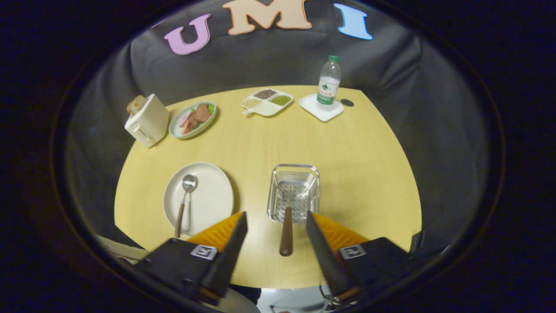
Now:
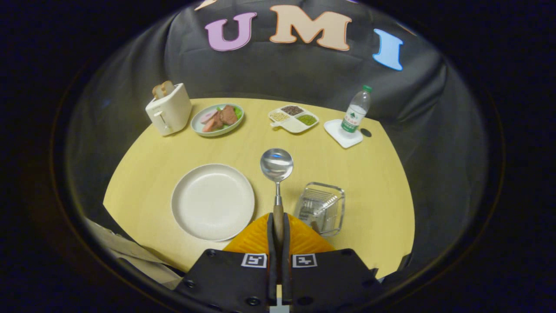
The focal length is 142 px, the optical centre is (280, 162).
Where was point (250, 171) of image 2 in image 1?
[228, 163]
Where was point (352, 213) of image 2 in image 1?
[343, 191]
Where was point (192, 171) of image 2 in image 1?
[175, 174]
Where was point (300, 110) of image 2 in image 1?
[273, 92]
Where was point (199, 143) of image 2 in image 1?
[179, 146]
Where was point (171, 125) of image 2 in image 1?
[152, 136]
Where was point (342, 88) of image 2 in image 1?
[313, 63]
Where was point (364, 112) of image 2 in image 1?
[337, 82]
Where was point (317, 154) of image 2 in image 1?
[295, 133]
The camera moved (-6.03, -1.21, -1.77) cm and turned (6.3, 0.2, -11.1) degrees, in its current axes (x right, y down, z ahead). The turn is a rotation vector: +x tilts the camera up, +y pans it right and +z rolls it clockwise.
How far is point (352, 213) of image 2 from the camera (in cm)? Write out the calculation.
Match in image 1: (343, 191)
Lens distortion: too large to triangulate
Depth: about 31.6 cm
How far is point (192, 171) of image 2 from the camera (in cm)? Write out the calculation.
Match in image 1: (175, 174)
Lens distortion: too large to triangulate
Depth: about 32.4 cm
